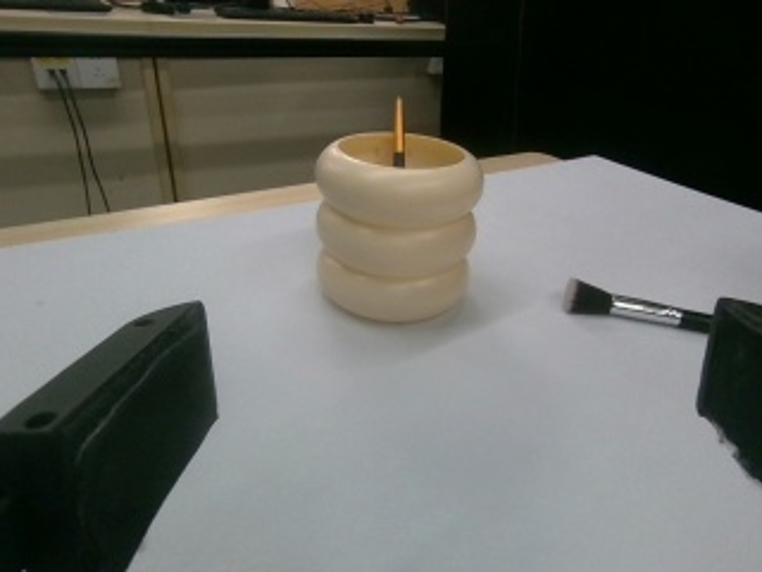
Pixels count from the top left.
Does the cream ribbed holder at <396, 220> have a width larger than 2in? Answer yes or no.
yes
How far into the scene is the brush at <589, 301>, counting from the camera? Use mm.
That's 348mm.
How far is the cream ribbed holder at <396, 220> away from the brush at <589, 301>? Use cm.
That's roughly 15.1cm.
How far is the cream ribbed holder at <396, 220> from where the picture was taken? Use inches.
I'd say 11.2in.
